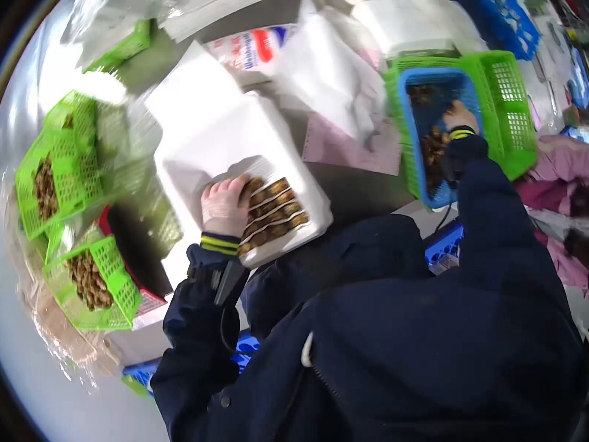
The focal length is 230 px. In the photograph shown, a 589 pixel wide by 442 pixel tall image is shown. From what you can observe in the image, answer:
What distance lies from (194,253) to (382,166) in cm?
44.6

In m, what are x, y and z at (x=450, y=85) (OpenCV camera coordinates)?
(0.365, -0.332, 0.374)

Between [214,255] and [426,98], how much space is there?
1.802 feet

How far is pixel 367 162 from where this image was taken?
0.496 meters

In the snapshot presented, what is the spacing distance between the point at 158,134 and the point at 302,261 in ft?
1.456

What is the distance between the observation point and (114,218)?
517 millimetres

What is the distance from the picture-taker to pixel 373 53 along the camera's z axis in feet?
1.252

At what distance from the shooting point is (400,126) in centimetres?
43.5

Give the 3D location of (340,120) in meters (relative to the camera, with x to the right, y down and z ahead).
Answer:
(0.095, -0.215, 0.442)

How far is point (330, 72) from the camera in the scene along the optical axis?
389mm

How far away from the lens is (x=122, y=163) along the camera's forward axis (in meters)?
0.448

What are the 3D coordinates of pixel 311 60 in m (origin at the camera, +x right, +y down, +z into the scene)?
(0.027, -0.328, 0.378)

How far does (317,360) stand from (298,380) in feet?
0.079

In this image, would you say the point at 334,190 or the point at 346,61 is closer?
the point at 346,61

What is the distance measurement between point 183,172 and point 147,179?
0.182 meters

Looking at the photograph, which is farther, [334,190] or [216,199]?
[334,190]

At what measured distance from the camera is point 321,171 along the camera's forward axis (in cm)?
49.6

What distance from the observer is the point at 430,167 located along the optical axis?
0.453m

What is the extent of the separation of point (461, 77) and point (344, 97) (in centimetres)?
29.5

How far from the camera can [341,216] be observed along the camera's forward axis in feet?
1.816
